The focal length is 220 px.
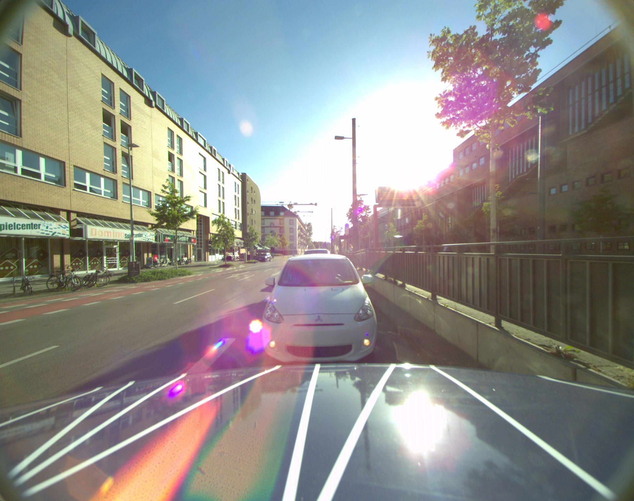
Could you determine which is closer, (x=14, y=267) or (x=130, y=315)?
(x=130, y=315)

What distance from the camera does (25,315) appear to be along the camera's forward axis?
22.7 ft

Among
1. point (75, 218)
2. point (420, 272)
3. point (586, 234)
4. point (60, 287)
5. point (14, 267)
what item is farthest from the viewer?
point (586, 234)

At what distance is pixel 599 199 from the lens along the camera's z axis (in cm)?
1865

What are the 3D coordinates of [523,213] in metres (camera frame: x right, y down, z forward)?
(27.08, -5.17, 29.42)

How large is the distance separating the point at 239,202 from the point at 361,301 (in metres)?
50.3

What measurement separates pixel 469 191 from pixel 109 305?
51464mm

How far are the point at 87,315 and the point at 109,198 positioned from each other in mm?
17340

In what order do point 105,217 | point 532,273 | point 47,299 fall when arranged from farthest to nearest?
point 105,217 → point 47,299 → point 532,273

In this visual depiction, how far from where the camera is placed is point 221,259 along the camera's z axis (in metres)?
41.0

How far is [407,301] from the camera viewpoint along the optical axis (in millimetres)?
4695

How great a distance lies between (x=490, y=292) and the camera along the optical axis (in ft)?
8.44

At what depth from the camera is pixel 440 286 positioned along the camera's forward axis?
3.67 m

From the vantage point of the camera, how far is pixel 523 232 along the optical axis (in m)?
29.8

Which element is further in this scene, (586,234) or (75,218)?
(586,234)

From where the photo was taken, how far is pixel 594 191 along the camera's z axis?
2181 centimetres

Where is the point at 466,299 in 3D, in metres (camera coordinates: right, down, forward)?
(2.00, 0.62, 3.00)

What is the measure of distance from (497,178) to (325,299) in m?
3.74

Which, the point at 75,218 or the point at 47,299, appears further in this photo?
the point at 75,218

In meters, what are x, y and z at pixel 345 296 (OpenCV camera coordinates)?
(0.43, 0.68, 3.49)

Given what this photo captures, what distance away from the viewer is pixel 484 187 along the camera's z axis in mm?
37905

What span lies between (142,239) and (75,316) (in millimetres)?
17882

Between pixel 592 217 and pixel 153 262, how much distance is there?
138 feet
